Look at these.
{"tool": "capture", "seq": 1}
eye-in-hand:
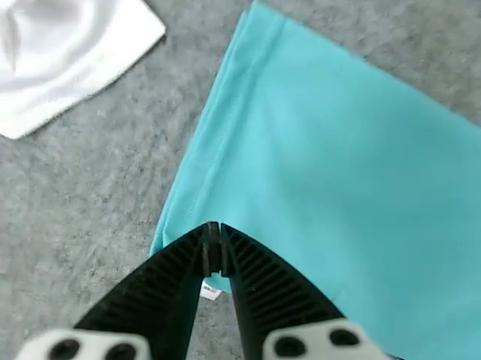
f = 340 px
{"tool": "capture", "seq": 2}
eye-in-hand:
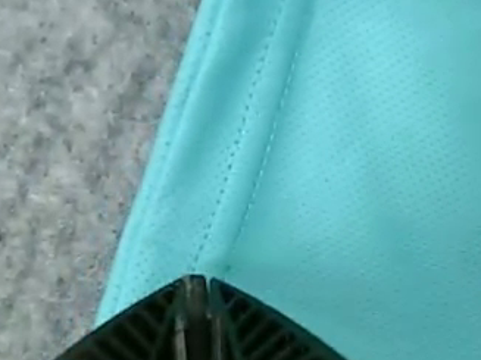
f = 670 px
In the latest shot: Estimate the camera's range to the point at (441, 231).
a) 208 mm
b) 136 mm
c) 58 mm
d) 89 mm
b

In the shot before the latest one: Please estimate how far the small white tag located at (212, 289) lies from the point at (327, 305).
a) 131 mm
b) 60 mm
a

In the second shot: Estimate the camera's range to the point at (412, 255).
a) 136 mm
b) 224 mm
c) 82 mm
a

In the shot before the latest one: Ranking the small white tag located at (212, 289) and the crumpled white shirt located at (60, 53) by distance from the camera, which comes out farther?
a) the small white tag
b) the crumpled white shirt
a

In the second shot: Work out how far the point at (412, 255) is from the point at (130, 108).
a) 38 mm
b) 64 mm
b

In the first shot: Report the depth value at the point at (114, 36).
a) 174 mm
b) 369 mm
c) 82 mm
a

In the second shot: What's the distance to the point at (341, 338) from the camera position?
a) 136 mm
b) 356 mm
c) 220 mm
a

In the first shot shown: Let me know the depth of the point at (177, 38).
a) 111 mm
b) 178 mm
b

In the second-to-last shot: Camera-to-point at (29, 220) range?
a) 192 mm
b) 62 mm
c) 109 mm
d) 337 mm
a

